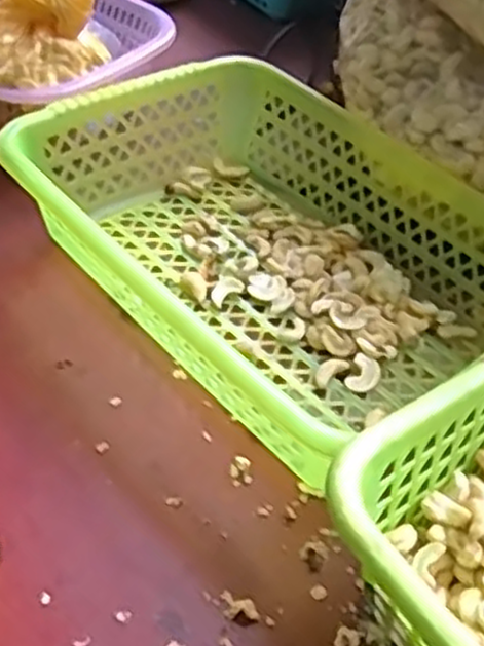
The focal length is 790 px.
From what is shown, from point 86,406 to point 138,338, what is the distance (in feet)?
0.20

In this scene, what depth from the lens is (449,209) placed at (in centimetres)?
52.5

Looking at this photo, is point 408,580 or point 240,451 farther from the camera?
point 240,451

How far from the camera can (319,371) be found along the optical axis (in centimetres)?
48.6

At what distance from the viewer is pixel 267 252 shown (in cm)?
56.0

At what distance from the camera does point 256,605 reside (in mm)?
380

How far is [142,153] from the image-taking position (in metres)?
0.58

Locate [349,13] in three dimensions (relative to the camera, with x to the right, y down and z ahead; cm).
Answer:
(8.7, -24.8, 62.1)

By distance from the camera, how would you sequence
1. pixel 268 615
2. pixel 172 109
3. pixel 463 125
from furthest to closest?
pixel 172 109, pixel 463 125, pixel 268 615

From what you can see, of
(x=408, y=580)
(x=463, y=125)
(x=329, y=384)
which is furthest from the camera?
(x=463, y=125)

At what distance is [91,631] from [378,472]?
149mm

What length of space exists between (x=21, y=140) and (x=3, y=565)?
267 millimetres

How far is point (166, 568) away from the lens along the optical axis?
0.39 m

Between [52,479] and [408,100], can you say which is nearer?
[52,479]

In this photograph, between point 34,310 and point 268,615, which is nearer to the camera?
point 268,615

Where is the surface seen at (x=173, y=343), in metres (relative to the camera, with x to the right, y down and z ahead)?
(-0.041, 0.012, 0.471)

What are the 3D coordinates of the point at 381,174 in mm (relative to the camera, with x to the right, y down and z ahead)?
(100, -107, 560)

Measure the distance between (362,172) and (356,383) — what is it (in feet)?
0.56

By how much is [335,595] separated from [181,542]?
0.08 m

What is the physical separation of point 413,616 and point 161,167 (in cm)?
40.4

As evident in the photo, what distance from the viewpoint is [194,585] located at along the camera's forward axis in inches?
15.17

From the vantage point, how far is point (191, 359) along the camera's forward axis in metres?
0.46

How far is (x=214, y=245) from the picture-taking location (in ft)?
1.83
